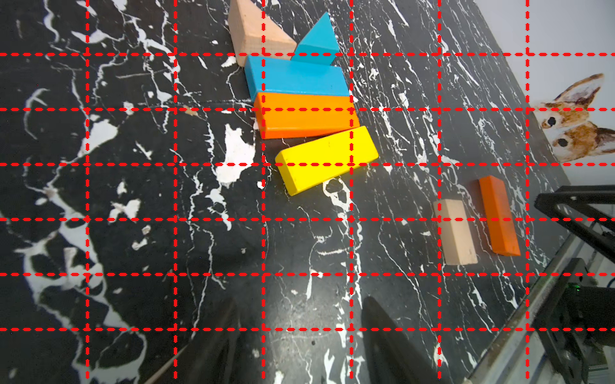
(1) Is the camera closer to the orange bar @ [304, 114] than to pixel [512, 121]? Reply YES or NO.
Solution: YES.
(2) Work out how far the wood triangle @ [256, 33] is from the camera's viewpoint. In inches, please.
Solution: 5.9
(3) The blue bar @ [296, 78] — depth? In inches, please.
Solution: 6.8
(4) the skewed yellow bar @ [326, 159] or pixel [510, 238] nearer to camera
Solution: skewed yellow bar @ [326, 159]
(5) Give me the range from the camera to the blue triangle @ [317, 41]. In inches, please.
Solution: 6.8
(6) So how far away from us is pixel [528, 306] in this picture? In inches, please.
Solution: 9.9
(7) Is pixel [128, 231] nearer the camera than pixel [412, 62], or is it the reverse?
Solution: pixel [128, 231]
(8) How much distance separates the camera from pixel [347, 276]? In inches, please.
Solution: 6.4
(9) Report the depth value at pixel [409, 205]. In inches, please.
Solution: 8.4
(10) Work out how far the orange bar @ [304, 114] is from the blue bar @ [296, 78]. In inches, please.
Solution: 1.2
